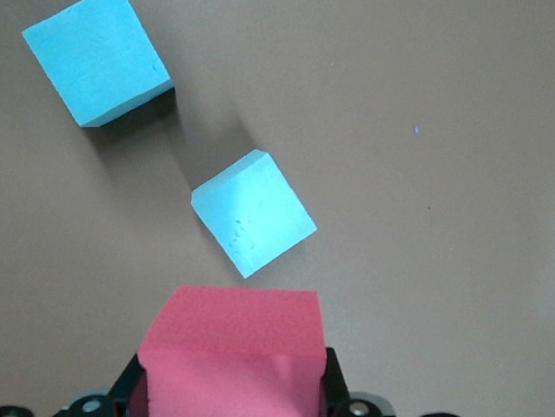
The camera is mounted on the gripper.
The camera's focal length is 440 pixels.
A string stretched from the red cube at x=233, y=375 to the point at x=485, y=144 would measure 12.4 inches.
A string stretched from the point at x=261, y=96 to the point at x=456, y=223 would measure 7.8 inches.
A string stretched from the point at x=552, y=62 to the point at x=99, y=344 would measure 17.0 inches.
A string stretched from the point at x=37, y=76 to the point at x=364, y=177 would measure 9.8 inches.
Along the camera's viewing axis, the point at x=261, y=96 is 12.8 inches out.
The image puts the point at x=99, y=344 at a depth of 13.3 inches.
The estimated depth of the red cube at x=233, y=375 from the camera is 5.2 inches.
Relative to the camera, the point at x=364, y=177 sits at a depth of 13.8 inches.
